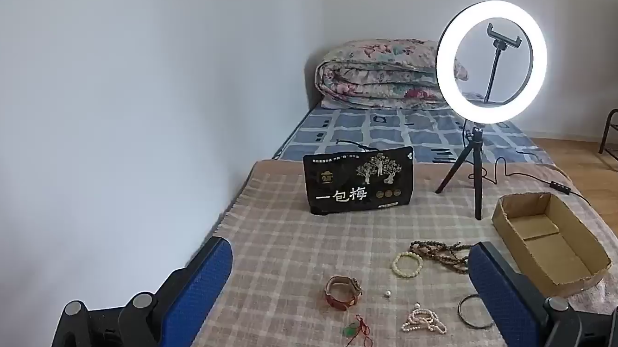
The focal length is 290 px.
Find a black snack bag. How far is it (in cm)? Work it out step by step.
Position in the image: (342, 182)
Endpoints: (306, 185), (413, 176)
Apparent span = √((413 − 306)² + (185 − 176)²) = 107 px
Actual span ≈ 23.7 cm
Depth = focal length × actual span / apparent span = 290 × 23.7 / 107 = 64.2 cm
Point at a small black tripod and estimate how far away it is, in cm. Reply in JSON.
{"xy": [501, 42], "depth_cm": 45.6}
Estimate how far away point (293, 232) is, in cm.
58.3
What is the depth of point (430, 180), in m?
0.755
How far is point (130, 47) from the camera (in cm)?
32.4
